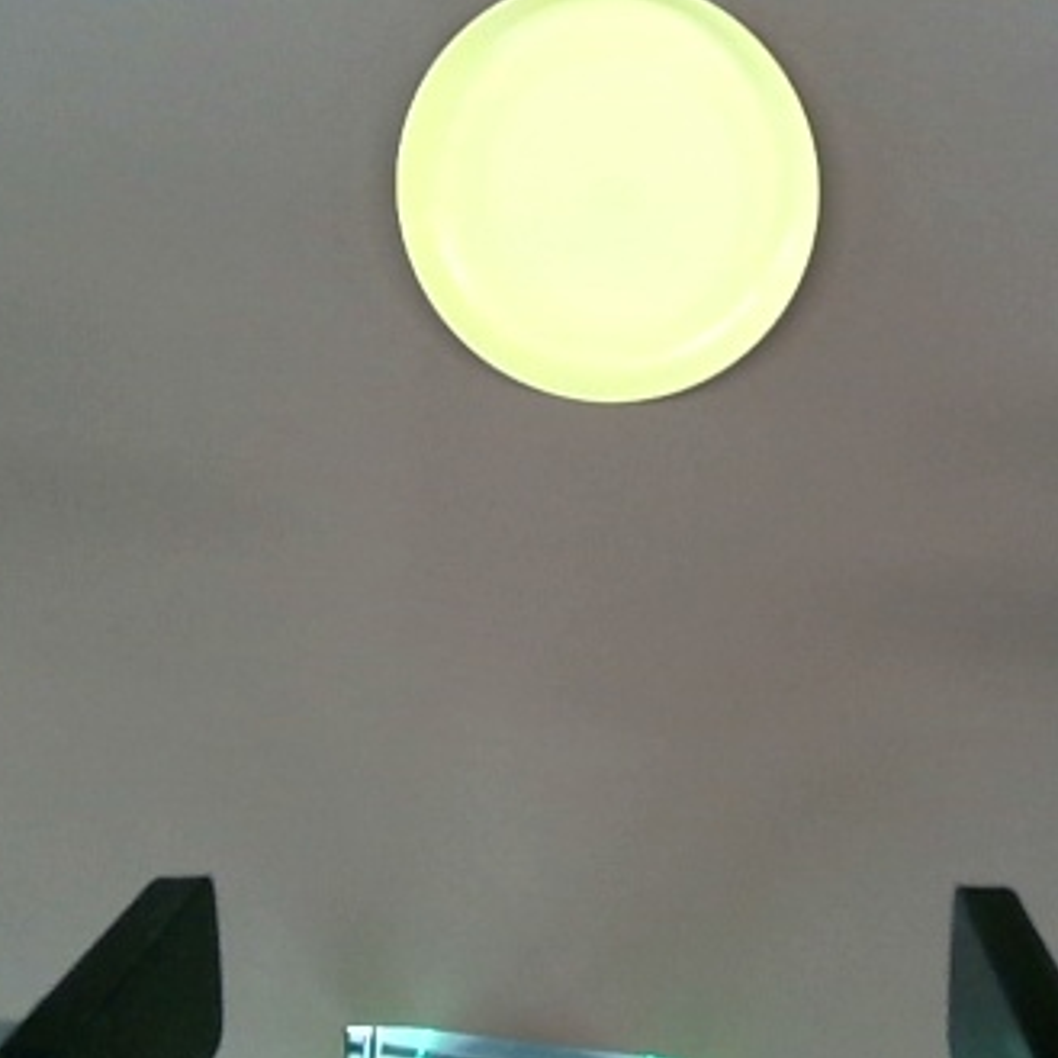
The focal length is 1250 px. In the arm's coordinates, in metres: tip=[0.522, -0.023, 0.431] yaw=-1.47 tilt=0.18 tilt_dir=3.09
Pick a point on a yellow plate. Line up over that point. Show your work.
Yellow plate: at (612, 188)
Spot straight below the gripper: (671, 324)
Gap right in the picture ≈ -0.026 m
Gap up in the picture ≈ 0.063 m
Picture right, in the arm's axes = (cos(yaw), sin(yaw)) = (cos(-1.47), sin(-1.47)) = (0.101, -0.995)
Picture up, in the arm's axes = (-sin(yaw), cos(yaw)) = (0.995, 0.101)
Move = gap right × picture right + gap up × picture up = -0.026 × (0.101, -0.995) + 0.063 × (0.995, 0.101) = (0.060, 0.032) m
Goal = tip + move = (0.522, -0.023) + (0.060, 0.032) = (0.582, 0.009) m
Length of the move = √(0.060² + 0.032²) = 0.068 m
Lined up before the move (within 0.02 m)? 0.068 ≥ 0.02, so no
